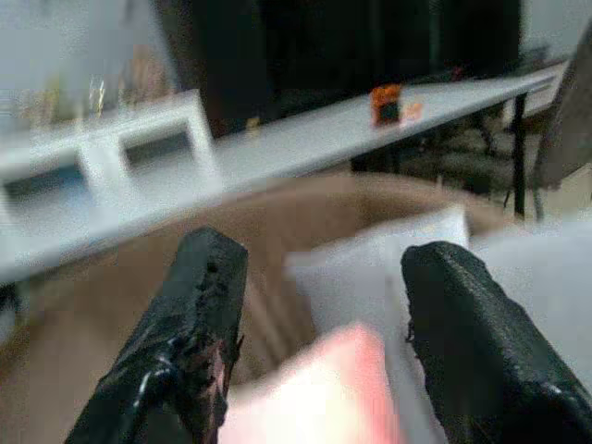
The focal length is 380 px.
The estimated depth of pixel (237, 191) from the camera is 74.2 centimetres.
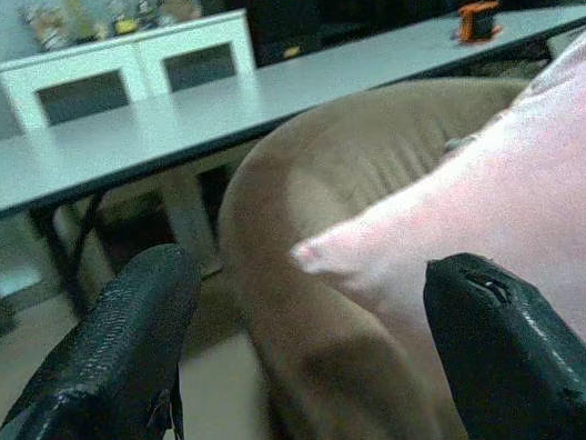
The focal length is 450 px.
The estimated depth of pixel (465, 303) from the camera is 8.3 centimetres.
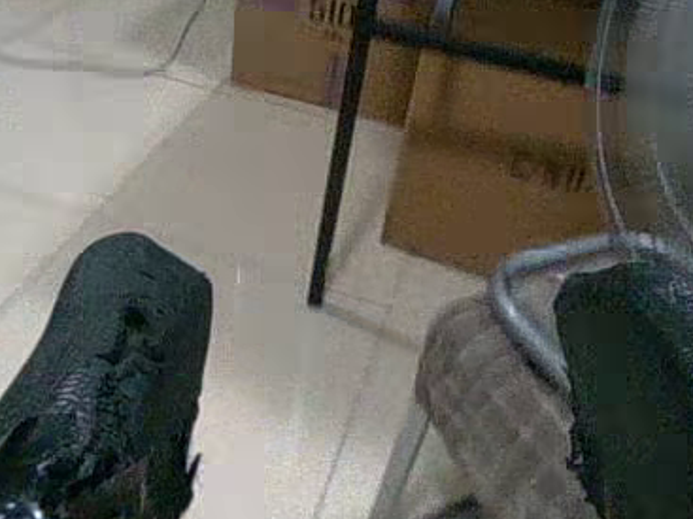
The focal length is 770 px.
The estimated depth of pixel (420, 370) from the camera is 65.5 centimetres.
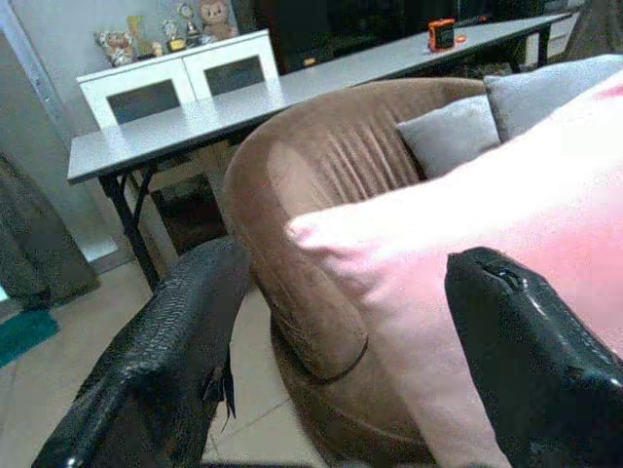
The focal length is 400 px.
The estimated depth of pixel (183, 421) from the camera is 6.7 centimetres.
